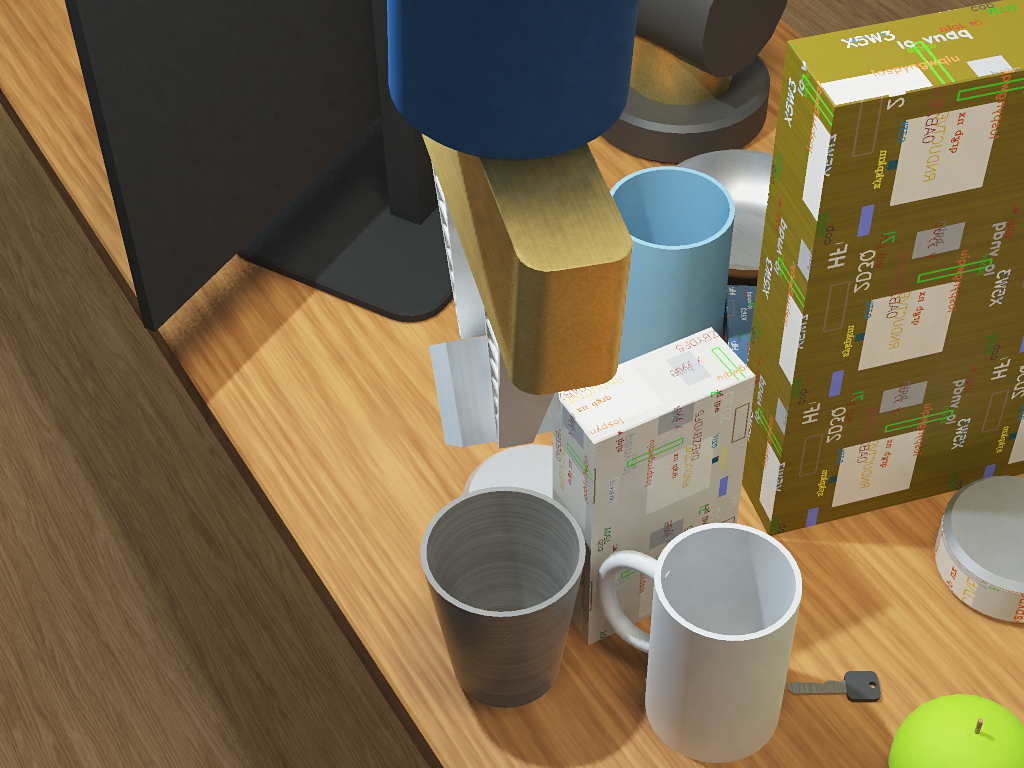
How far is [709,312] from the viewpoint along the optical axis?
1027mm

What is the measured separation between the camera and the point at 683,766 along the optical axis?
0.865 meters

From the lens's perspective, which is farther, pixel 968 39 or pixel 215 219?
pixel 215 219

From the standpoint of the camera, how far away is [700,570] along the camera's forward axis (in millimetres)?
858

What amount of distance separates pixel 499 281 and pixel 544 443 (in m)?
0.601

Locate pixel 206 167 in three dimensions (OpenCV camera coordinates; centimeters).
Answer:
(-17.5, -12.4, 94.8)

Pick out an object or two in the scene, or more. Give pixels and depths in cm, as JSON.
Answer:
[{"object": "monitor", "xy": [252, 140], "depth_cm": 98.0}, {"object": "mug", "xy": [674, 275], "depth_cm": 99.2}]

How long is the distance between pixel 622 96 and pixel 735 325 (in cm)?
63.2

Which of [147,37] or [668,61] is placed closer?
[147,37]

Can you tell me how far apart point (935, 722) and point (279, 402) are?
0.457 meters

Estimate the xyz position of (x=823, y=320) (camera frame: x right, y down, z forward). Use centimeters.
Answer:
(16.0, -3.3, 84.8)

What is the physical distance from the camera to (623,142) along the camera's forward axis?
3.981ft

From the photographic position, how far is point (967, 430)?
952mm

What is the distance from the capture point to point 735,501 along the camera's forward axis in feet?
2.939

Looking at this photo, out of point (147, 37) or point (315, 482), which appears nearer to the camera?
point (147, 37)

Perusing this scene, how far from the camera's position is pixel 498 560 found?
89.8 cm

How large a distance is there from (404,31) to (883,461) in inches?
23.77

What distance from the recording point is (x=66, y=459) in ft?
7.462
